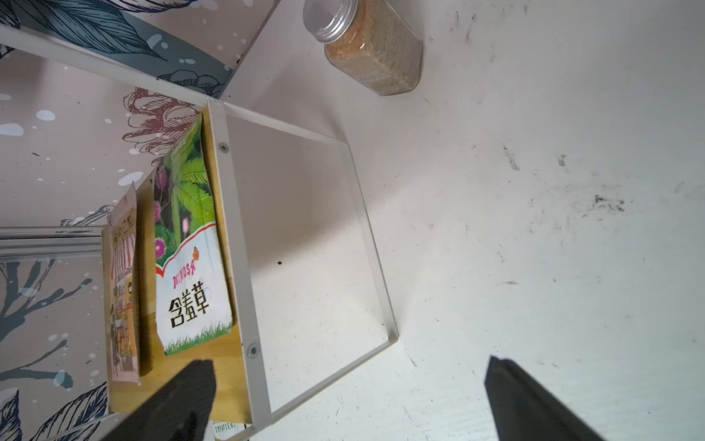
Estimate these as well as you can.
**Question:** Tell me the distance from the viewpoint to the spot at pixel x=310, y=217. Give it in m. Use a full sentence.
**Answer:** Measured from the camera, the spot at pixel x=310, y=217 is 0.370 meters away.

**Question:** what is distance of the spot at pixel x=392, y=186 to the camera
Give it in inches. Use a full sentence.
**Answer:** The estimated depth of the spot at pixel x=392, y=186 from the camera is 11.7 inches.

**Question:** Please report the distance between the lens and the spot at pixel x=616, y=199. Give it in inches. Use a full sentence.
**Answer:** From the lens, the spot at pixel x=616, y=199 is about 7.7 inches away.

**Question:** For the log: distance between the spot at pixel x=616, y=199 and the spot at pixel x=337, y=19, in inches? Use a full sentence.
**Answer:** The distance from the spot at pixel x=616, y=199 to the spot at pixel x=337, y=19 is 8.7 inches.

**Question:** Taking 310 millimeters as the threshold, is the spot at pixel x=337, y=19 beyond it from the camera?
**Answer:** no

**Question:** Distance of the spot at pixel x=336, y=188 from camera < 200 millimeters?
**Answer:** no

